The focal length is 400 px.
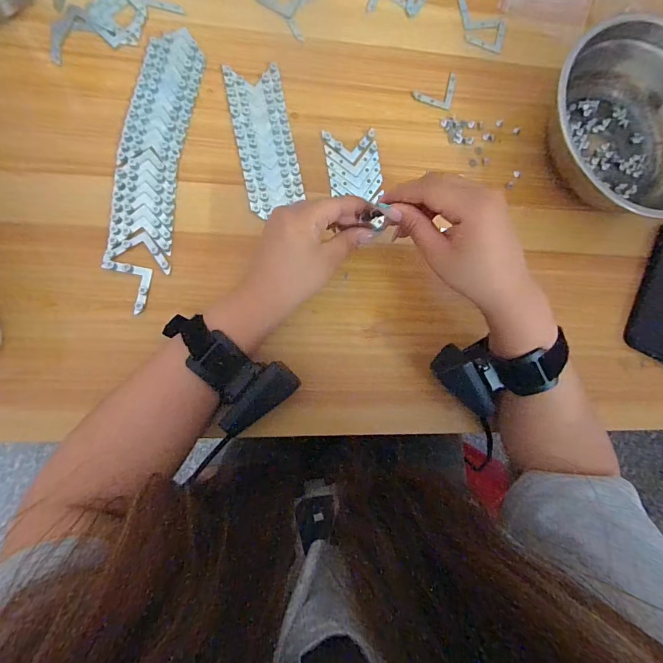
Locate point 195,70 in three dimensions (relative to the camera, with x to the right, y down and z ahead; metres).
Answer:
(-0.128, -0.247, 0.380)

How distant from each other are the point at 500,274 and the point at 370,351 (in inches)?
5.52

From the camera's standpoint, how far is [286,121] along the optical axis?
0.39 m

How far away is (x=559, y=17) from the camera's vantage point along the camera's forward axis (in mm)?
426

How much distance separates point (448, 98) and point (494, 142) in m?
0.07

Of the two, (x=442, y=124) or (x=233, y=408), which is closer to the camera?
(x=233, y=408)

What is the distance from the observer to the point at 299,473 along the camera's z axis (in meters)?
0.33

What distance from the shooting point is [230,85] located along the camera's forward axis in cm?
38.3

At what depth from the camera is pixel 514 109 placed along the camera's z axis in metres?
0.42

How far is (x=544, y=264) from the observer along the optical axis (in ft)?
1.38

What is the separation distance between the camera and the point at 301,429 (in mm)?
350

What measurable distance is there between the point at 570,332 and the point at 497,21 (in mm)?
340

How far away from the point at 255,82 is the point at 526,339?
13.38 inches

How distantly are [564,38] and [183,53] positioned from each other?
0.39 meters

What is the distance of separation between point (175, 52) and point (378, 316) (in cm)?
31.3

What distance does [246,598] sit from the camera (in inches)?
10.97

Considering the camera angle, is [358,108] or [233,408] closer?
[233,408]

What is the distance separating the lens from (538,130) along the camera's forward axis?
420 millimetres

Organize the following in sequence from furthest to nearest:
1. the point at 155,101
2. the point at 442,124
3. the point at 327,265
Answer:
the point at 442,124 → the point at 155,101 → the point at 327,265

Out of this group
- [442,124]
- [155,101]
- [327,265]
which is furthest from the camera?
[442,124]

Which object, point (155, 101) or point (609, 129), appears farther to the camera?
point (609, 129)

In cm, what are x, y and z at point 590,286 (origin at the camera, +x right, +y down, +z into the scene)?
(27.2, -4.7, 42.3)

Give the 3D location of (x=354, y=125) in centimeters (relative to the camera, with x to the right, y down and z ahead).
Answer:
(2.3, -20.8, 40.7)
